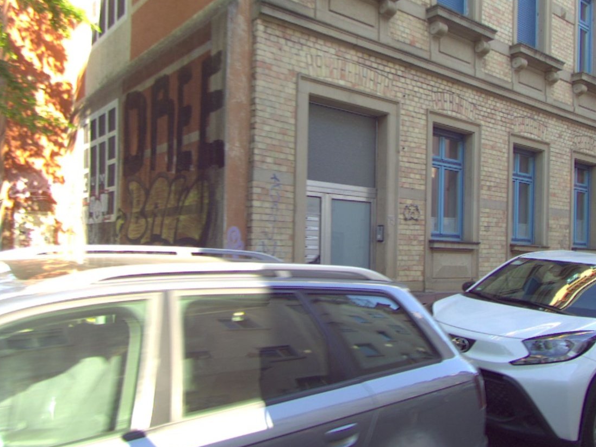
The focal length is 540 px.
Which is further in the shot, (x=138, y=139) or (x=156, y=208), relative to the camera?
(x=138, y=139)

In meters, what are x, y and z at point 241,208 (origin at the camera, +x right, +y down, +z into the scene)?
(-0.69, -0.17, 6.47)

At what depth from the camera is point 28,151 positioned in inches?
449

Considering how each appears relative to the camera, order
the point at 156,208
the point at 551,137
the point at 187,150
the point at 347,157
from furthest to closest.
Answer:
1. the point at 551,137
2. the point at 347,157
3. the point at 156,208
4. the point at 187,150

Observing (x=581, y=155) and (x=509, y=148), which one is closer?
(x=509, y=148)

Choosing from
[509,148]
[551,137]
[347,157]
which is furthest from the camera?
[551,137]

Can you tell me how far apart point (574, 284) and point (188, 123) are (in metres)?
5.03

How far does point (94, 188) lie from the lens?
1039cm

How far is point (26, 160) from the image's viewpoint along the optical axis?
11390 millimetres

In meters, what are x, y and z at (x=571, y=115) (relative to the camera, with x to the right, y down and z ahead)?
(5.47, -2.08, 11.29)

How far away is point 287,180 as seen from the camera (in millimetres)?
6830

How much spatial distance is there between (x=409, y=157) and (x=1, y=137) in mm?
8928

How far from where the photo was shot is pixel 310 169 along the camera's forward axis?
7.03m

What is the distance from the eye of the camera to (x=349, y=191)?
782cm

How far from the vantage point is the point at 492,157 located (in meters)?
9.67

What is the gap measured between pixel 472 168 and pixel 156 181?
17.3 feet

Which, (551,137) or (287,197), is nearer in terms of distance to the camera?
(287,197)

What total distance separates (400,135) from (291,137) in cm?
209

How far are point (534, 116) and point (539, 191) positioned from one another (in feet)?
4.65

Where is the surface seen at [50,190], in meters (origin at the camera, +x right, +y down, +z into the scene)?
(-5.49, -0.72, 11.66)

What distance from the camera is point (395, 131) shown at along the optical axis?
808 centimetres

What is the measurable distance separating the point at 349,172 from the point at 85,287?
233 inches

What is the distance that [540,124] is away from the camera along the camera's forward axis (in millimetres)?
10655
